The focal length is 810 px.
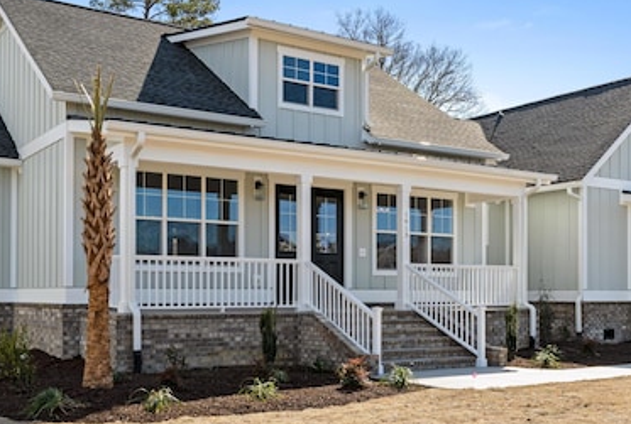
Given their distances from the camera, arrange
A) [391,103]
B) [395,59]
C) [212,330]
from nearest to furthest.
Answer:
[212,330] < [391,103] < [395,59]

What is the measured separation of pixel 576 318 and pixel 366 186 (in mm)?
6656

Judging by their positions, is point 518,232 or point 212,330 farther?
point 518,232

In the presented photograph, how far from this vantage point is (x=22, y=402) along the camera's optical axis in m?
9.99

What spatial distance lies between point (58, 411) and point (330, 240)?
25.9 feet

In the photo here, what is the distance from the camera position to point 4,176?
15927 mm

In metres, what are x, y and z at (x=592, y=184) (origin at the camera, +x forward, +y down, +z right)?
(19.91, -0.65, 6.76)

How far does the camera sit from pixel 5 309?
15.7 meters

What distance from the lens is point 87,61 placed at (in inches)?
602

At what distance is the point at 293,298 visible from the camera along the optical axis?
14.3 metres

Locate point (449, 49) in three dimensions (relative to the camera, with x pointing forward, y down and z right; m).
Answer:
(37.69, -7.39, 6.10)

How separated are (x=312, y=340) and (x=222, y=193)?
328 cm

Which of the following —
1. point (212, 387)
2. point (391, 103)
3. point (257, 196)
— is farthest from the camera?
point (391, 103)

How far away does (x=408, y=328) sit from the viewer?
560 inches

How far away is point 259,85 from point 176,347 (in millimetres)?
6009

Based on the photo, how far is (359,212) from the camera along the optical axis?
16622 mm

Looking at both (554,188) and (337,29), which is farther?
(337,29)

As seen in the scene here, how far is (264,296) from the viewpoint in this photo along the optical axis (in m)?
14.2

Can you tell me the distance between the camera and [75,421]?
8.88 meters

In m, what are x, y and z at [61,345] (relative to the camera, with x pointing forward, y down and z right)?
(13.19, 2.18, -4.14)

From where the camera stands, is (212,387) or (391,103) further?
(391,103)

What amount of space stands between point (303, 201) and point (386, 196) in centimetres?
382

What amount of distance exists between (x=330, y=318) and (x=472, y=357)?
2696 millimetres
